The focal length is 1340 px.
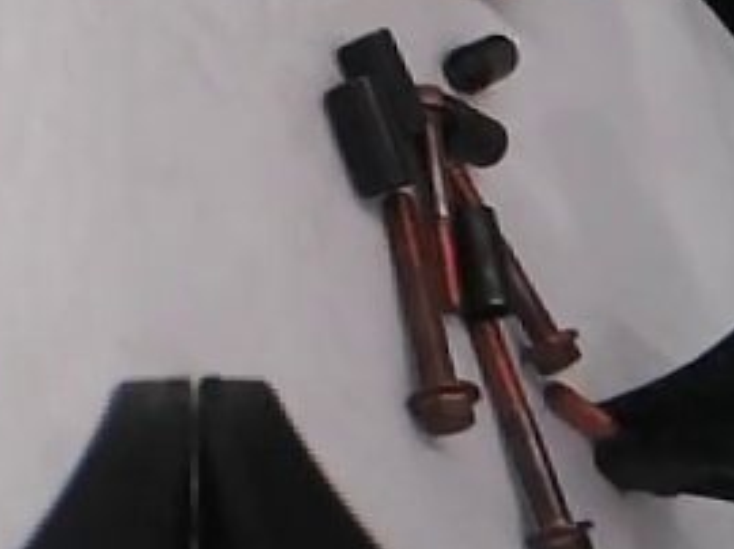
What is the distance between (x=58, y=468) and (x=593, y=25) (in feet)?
1.48

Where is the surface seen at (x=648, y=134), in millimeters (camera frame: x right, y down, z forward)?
(130, -67, 652)

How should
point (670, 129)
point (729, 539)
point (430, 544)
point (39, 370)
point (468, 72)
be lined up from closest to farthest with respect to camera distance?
1. point (39, 370)
2. point (430, 544)
3. point (468, 72)
4. point (729, 539)
5. point (670, 129)

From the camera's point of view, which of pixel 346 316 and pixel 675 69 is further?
pixel 675 69

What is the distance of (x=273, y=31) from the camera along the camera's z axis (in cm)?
38.3

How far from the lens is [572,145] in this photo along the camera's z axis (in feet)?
1.84

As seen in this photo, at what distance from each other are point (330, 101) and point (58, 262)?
0.14 metres

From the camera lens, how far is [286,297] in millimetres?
343

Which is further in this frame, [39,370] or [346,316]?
[346,316]

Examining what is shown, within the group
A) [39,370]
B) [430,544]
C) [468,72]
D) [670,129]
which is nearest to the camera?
[39,370]

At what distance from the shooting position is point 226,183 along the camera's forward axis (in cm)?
33.6

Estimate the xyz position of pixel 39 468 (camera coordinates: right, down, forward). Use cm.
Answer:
(-6.1, 3.7, 25.1)

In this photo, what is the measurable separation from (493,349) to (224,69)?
12.7 centimetres

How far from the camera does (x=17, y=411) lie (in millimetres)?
251

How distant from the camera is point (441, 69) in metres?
0.48

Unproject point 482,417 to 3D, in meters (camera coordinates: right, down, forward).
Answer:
(0.033, 0.041, 0.411)

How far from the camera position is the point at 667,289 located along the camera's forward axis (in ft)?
1.95

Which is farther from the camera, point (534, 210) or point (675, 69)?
point (675, 69)

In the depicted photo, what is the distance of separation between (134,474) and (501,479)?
0.32 m

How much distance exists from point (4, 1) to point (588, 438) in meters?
0.26

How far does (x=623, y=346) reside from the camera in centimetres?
52.8

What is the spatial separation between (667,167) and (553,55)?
109 mm

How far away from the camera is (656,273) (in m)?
0.59
